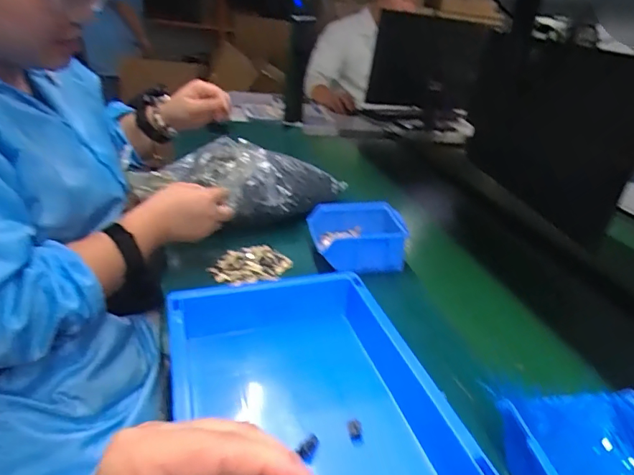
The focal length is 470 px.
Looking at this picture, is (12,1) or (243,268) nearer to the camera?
(12,1)

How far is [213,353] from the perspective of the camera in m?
0.539

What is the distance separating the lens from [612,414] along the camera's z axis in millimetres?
396

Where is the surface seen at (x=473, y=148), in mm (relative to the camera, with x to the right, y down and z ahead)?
(378, -216, 1098)

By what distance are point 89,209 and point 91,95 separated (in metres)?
0.305

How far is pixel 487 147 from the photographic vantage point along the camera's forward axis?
106.3 centimetres

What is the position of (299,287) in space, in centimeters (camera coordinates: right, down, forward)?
(-2.0, 5.7, 53.8)

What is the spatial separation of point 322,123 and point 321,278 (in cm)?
110.9

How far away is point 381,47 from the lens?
1383 mm

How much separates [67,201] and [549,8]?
84.5cm

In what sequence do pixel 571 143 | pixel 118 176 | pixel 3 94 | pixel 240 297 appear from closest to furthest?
pixel 240 297, pixel 3 94, pixel 118 176, pixel 571 143

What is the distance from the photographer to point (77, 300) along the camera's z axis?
548 millimetres

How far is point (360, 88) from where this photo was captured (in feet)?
7.365

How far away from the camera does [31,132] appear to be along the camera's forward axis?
586mm

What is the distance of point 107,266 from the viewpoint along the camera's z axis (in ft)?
1.988

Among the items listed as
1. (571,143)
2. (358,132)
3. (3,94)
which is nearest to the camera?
(3,94)

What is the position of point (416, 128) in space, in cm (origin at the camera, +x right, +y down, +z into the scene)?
(37.4, -40.9, 171.8)

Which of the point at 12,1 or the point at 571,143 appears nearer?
the point at 12,1

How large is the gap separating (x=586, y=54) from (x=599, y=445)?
72.1cm

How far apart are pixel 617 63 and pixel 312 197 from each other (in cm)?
62.1

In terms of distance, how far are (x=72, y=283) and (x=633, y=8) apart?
103.5 centimetres

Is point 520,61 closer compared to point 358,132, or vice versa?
point 520,61

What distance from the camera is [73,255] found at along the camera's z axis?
57.2cm
